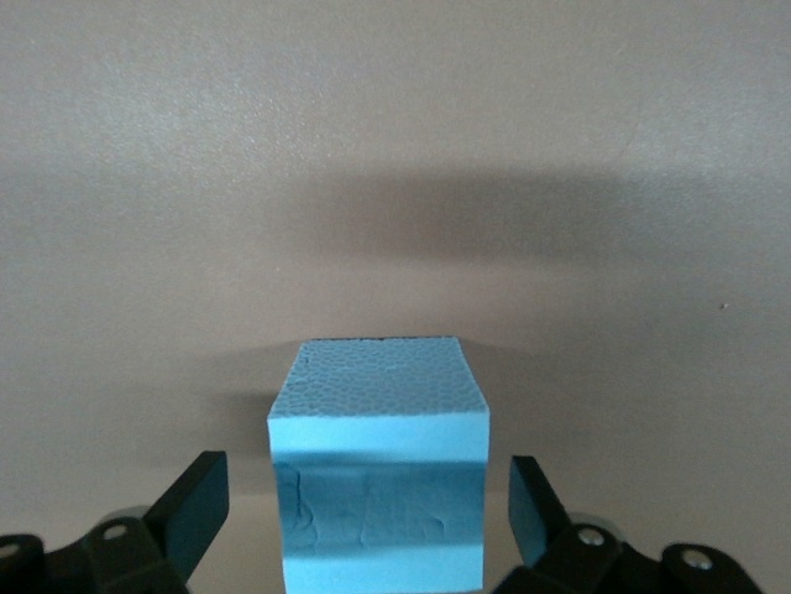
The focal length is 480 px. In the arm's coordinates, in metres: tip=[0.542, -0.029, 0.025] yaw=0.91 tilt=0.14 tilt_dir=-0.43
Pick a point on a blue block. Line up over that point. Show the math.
Blue block: at (377, 420)
Going straight down, the gripper lands at: (369, 483)
Offset right in the picture ≈ 0.004 m
Offset up in the picture ≈ 0.041 m
Picture right, in the arm's axes = (cos(yaw), sin(yaw)) = (cos(0.91), sin(0.91)) = (0.614, 0.790)
Picture up, in the arm's axes = (-sin(yaw), cos(yaw)) = (-0.790, 0.614)
Move = offset right × picture right + offset up × picture up = 0.004 × (0.614, 0.790) + 0.041 × (-0.790, 0.614) = (-0.030, 0.028) m
Target = tip + move = (0.542, -0.029) + (-0.030, 0.028) = (0.512, -0.001) m
Length of the move = √((-0.030)² + 0.028²) = 0.041 m
Already lined up (within 0.02 m)? 0.041 ≥ 0.02, so no
